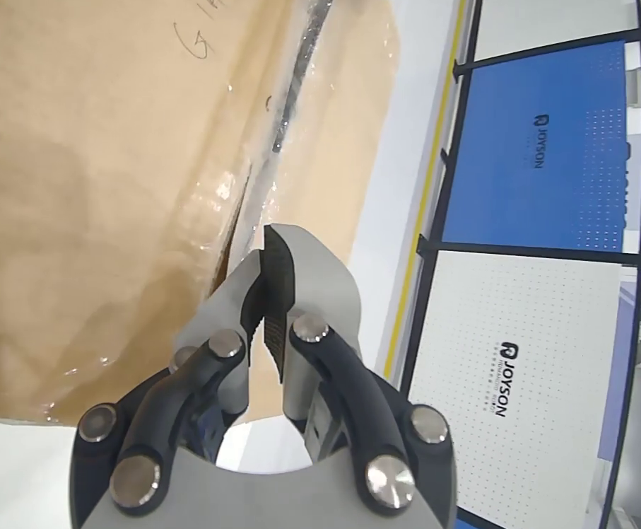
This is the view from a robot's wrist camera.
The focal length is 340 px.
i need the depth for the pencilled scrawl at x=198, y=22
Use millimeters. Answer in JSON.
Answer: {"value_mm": 129}
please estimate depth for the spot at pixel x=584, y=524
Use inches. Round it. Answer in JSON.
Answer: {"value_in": 67}
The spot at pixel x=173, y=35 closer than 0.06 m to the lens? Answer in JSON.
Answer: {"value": false}
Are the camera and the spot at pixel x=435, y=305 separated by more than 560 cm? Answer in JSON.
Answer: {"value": false}
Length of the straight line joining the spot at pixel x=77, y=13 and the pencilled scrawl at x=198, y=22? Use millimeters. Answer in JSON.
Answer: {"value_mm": 48}
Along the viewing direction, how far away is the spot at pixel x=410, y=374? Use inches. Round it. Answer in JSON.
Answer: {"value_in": 92}
